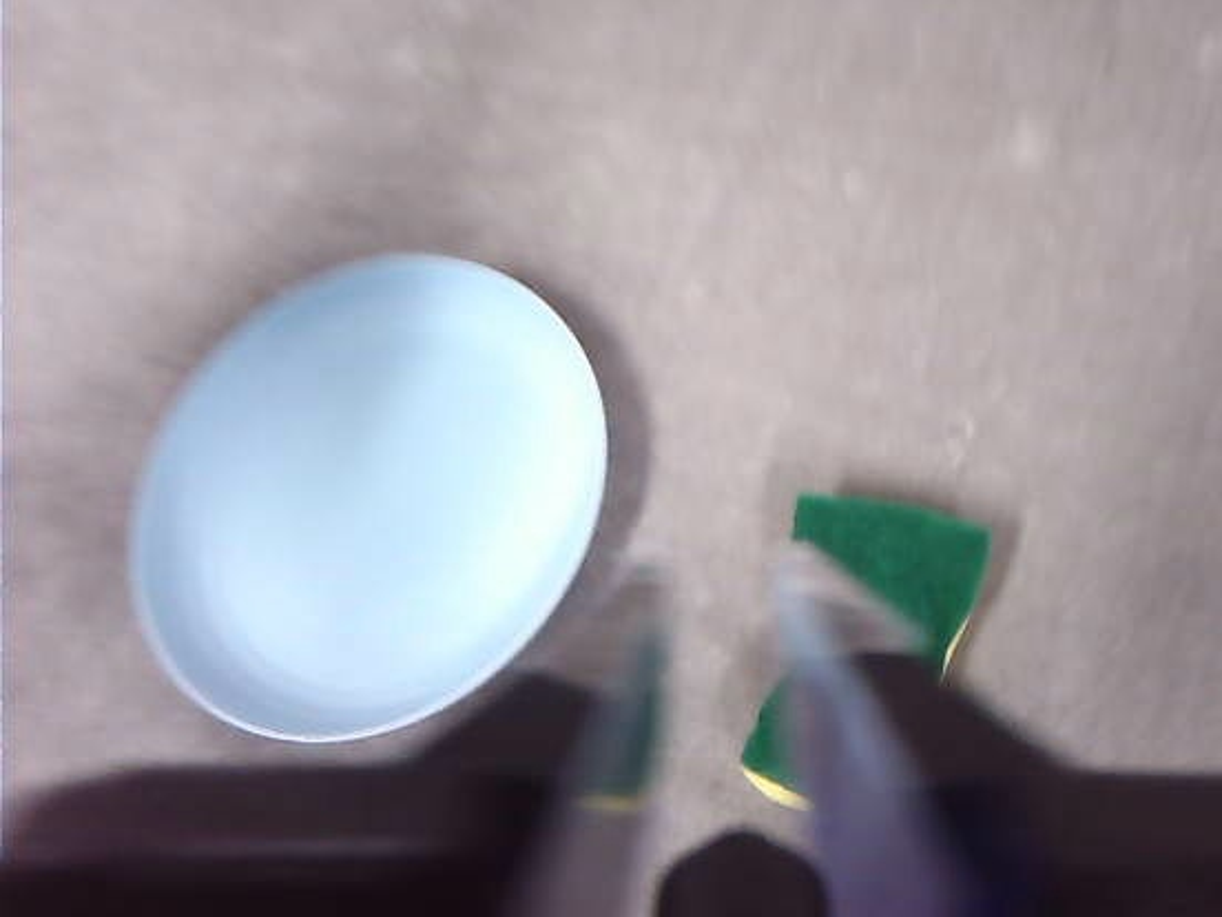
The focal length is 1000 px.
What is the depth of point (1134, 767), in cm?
32.5
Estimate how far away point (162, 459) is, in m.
0.429
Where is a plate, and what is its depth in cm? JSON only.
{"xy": [366, 486], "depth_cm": 42.1}
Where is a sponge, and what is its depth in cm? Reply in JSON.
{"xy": [899, 554], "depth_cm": 33.4}
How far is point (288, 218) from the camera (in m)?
0.498
